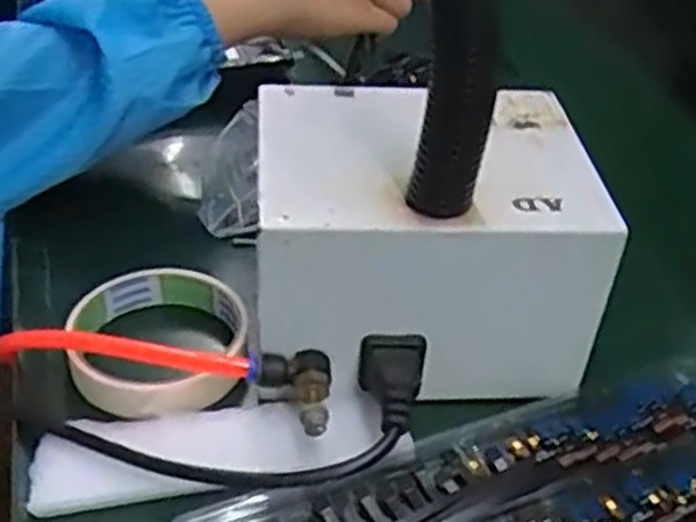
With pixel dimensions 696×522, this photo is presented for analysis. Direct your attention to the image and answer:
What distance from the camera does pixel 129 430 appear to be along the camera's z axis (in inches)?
15.00

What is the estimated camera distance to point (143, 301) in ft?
1.504

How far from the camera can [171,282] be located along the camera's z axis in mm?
454

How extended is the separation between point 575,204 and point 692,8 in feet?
4.161

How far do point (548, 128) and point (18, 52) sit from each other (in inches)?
11.55

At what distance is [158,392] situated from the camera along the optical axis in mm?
391

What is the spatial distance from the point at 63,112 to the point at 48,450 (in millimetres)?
207

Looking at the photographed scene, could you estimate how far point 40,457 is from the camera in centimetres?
36.9

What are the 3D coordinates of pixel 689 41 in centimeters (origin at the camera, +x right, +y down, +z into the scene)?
(58.7, -37.7, 148.0)

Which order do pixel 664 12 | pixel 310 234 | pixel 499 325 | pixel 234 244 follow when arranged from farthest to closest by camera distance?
pixel 664 12, pixel 234 244, pixel 499 325, pixel 310 234

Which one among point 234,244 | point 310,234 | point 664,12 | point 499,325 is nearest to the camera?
point 310,234

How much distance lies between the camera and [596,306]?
38.4cm

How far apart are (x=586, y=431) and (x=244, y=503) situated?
157 millimetres

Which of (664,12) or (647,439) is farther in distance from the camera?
(664,12)

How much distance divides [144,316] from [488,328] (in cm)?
18.7

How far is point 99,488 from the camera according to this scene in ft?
1.176

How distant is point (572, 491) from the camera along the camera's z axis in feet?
1.203

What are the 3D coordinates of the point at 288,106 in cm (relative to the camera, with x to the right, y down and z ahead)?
(-2.9, -7.7, 43.1)

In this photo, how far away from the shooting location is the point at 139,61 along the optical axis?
480 mm

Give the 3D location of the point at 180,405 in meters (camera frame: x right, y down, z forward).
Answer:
(-0.076, 0.066, 0.393)

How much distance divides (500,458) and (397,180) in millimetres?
130

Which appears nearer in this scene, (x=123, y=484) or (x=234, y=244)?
(x=123, y=484)

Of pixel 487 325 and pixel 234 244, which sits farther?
pixel 234 244
